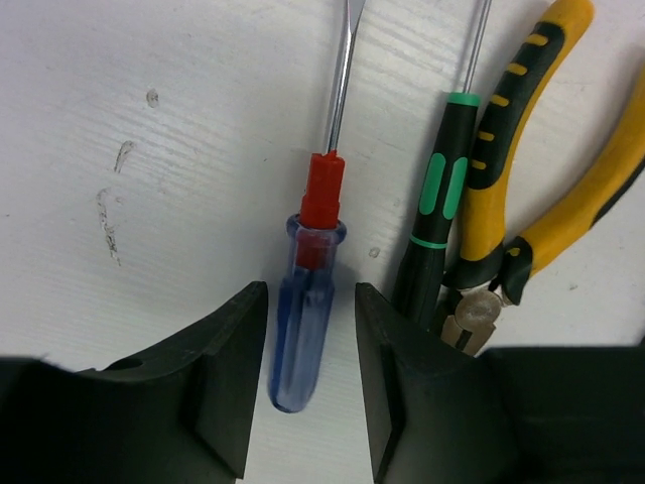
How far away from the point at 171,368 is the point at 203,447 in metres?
0.017

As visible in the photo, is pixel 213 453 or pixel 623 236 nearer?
pixel 213 453

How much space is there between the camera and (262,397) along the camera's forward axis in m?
0.171

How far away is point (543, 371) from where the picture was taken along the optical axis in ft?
0.108

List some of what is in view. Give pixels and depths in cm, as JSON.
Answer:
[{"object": "desk", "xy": [150, 150], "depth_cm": 12.8}]

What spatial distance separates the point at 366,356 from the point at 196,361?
4.7 cm

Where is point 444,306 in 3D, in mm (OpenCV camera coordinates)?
(46, 22, 150)

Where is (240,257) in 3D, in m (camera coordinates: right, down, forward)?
(-0.031, 0.004, 0.144)

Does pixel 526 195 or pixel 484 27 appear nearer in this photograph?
pixel 484 27

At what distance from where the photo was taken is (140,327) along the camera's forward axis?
153 millimetres

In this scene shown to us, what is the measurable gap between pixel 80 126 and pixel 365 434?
168 millimetres

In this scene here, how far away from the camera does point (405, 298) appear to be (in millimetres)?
140

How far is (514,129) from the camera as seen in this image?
0.383 ft

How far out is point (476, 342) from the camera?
6.00 inches

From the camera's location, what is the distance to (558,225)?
13.5 cm

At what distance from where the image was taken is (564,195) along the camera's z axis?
141 mm

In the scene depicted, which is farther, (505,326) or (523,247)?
(505,326)

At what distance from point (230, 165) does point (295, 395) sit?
9.5 cm
